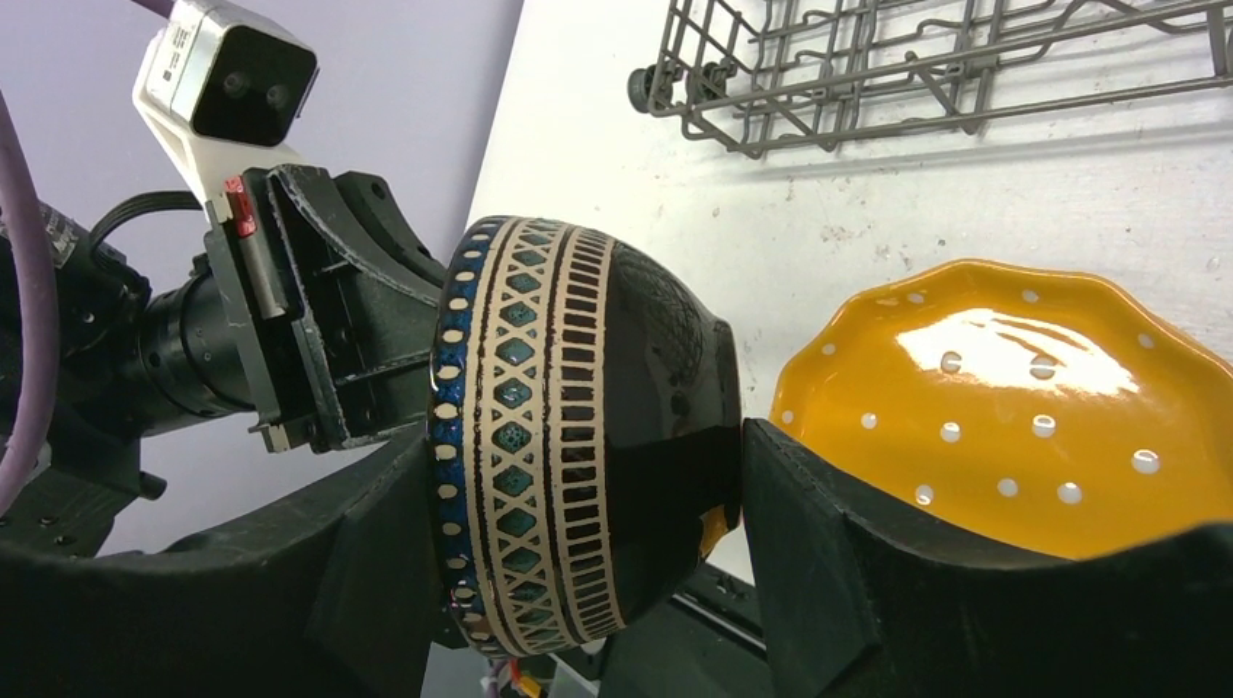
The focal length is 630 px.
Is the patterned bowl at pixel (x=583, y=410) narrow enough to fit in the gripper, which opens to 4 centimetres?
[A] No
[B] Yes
[A] No
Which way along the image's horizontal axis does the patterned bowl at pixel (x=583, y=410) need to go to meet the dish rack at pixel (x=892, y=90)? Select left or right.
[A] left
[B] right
[B] right
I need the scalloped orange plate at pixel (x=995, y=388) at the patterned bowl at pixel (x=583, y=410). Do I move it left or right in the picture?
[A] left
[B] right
[A] left
